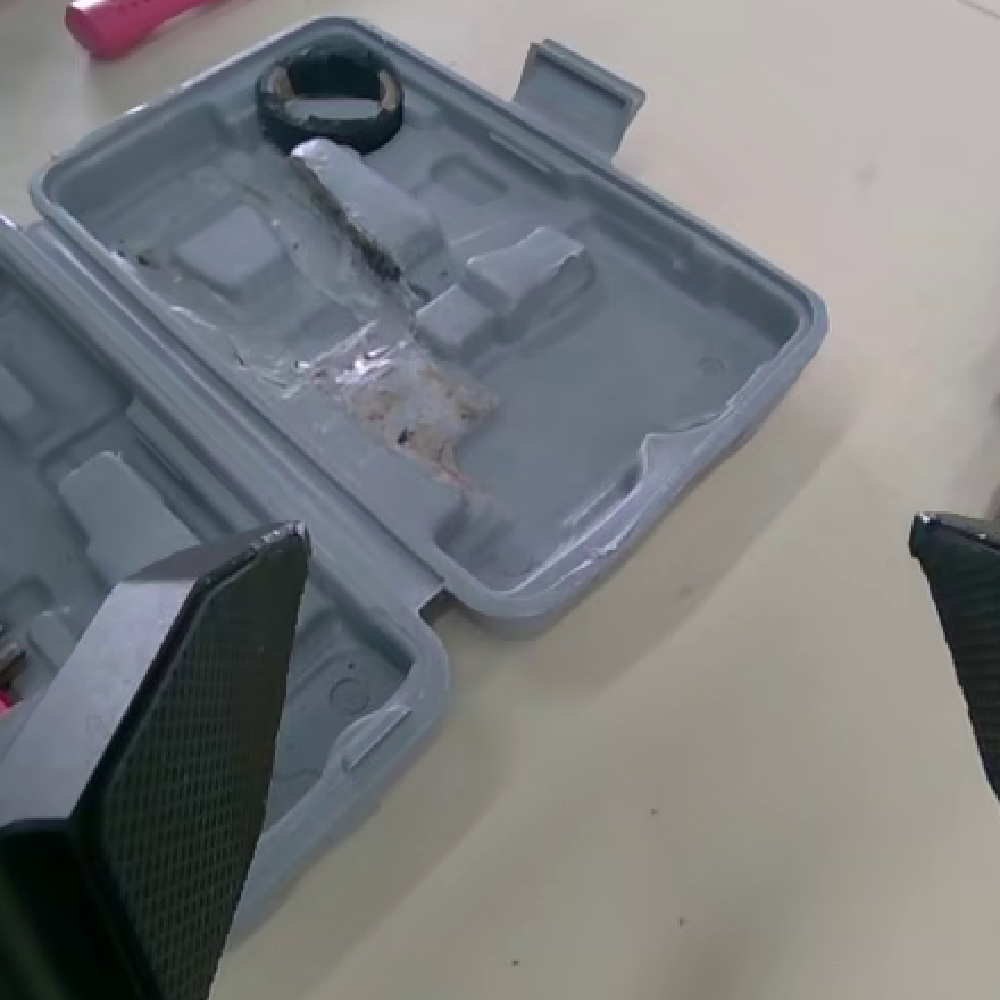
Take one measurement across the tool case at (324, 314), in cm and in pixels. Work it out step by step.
True span ≈ 20.6 cm
Opposite edges: (8, 630), (581, 59)
Span in pixels = √((581 - 8)² + (630 - 59)²) = 809 px
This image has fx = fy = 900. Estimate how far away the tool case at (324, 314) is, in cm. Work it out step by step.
Depth = focal length · true span / span in pixels = 900 · 20.6 / 809 = 22.9 cm
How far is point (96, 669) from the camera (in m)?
0.067
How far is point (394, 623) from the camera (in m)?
0.180
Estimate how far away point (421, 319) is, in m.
0.236
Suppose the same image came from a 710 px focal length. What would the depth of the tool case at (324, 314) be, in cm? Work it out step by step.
Depth = focal length · true span / span in pixels = 710 · 20.6 / 809 = 18.1 cm
